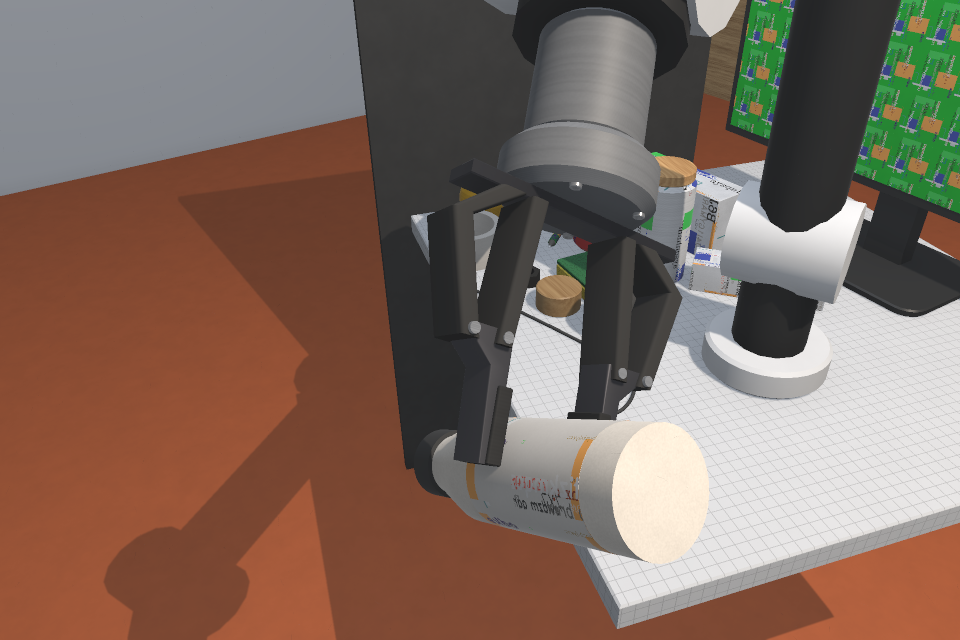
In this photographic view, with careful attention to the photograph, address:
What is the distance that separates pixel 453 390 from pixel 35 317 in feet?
5.179

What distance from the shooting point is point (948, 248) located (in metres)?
2.680

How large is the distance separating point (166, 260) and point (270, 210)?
499mm

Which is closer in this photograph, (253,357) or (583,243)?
(583,243)

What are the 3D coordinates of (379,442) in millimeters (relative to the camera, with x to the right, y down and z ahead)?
(-260, 317, 1915)

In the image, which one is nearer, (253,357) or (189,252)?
(253,357)

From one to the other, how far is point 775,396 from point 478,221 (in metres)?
0.473

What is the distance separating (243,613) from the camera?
4.957 feet

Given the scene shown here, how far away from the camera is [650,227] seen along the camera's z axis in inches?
35.92

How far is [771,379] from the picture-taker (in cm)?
75.5

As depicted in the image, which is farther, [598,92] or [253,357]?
[253,357]

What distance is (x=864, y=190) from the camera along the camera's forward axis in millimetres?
3099

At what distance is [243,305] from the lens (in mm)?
2473

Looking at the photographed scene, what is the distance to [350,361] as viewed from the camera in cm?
220.4

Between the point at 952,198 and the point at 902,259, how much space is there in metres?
0.114

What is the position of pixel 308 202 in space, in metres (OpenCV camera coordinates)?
(-0.724, -0.496, 3.127)

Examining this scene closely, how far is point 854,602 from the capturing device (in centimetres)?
149.9
